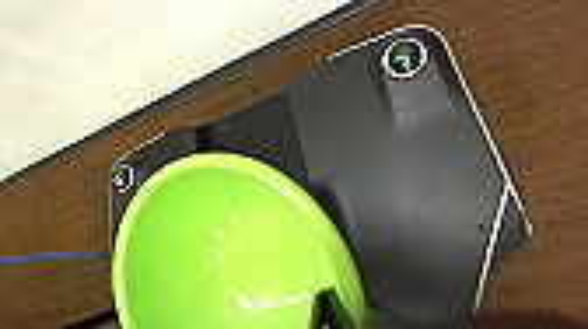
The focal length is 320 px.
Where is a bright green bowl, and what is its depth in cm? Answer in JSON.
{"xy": [232, 250], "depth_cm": 17.6}
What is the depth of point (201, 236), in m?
0.169
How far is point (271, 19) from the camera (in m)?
0.720
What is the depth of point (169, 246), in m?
0.161
